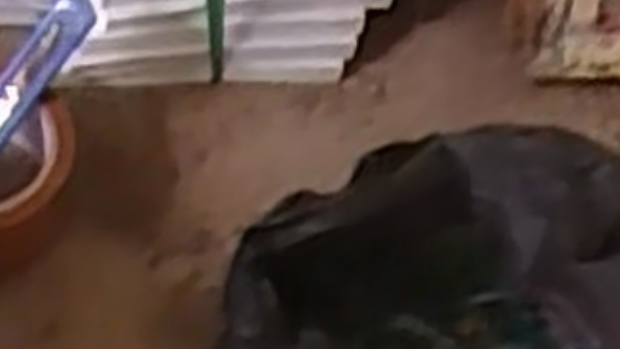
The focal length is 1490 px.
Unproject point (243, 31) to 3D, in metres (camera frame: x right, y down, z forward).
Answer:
(-0.034, -0.072, 0.758)

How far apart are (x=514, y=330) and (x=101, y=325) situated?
19.0 cm

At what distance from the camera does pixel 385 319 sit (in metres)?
0.649

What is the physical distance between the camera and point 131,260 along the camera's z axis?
28.36 inches

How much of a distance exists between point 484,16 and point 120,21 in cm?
19.5

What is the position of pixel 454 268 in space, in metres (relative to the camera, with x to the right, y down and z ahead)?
(0.063, 0.041, 0.668)

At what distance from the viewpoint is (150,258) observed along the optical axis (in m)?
0.723

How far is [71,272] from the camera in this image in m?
0.714

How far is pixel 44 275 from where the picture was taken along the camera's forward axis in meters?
0.708

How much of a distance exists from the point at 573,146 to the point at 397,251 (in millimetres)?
98

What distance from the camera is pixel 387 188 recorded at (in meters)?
0.598

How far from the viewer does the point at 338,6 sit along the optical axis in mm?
764

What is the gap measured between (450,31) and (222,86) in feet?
0.408

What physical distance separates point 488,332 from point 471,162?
102 mm

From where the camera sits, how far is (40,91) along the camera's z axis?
2.265ft

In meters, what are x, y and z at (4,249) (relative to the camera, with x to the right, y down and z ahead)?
(-0.146, 0.036, 0.706)

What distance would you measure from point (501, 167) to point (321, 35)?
7.85 inches

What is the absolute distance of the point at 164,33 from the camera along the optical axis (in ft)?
2.470
